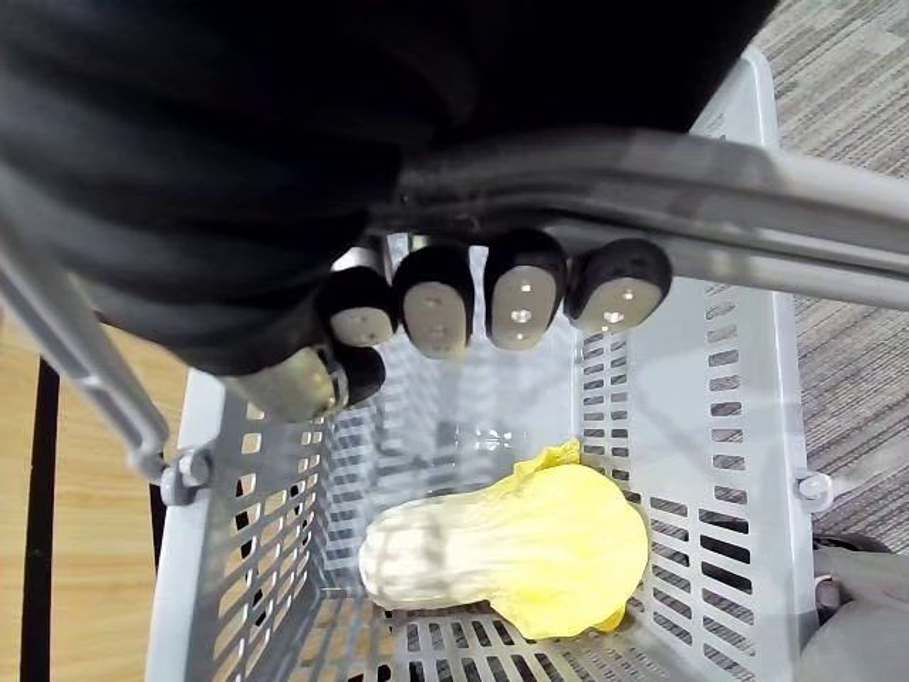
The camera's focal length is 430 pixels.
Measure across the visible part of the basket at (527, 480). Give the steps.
Actual size ≈ 22.3 cm
Edge pixels: (212, 480), (793, 480)
Size in the image = 793 - 212 = 581 px
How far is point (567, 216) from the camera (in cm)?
8.2
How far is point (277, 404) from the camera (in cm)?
9.7
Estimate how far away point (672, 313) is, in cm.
24.6
